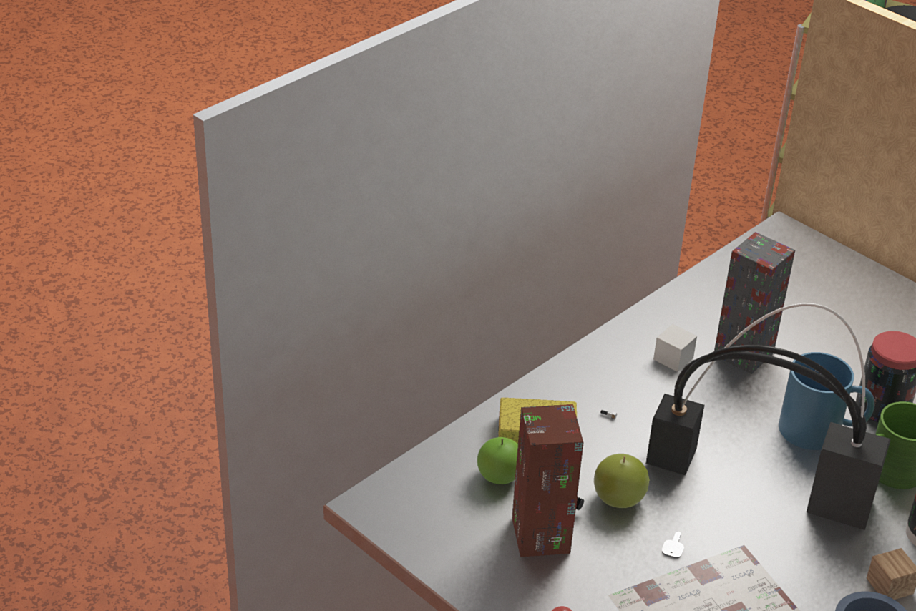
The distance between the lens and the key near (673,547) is 6.9 ft.
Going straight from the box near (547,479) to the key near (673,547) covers 0.7 ft.
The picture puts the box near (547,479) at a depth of 6.5 ft.
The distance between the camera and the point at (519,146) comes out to 8.0 ft.
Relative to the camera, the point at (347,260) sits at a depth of 7.4 ft.
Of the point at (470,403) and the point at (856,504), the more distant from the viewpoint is the point at (470,403).
